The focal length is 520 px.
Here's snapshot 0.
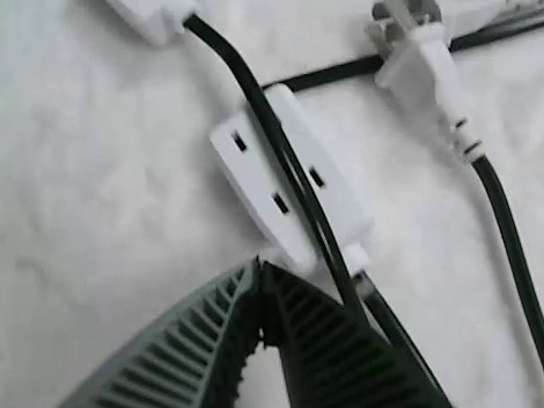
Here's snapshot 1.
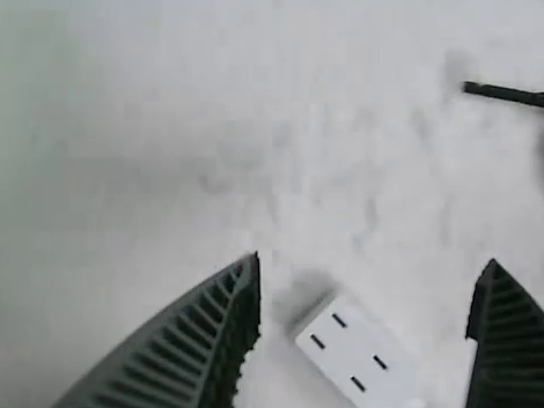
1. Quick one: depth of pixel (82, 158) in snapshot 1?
Roughly 25.4 cm from the viewpoint.
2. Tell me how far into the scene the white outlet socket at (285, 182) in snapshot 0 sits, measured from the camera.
It's roughly 15.4 cm from the lens.
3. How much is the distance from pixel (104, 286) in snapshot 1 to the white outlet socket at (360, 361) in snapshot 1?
approx 12.0 cm
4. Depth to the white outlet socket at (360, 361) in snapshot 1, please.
21.8 cm or so.
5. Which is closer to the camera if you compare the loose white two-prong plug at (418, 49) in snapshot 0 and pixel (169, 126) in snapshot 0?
Pretty sure it's the loose white two-prong plug at (418, 49) in snapshot 0.
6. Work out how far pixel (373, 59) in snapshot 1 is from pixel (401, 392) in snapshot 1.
Straight line: 14.2 cm.
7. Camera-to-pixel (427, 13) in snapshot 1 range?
The camera is 22.9 cm from pixel (427, 13) in snapshot 1.
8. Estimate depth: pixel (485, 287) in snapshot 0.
Pixel (485, 287) in snapshot 0 sits about 14.5 cm away.
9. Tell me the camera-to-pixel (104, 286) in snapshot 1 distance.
About 24.7 cm from the camera.
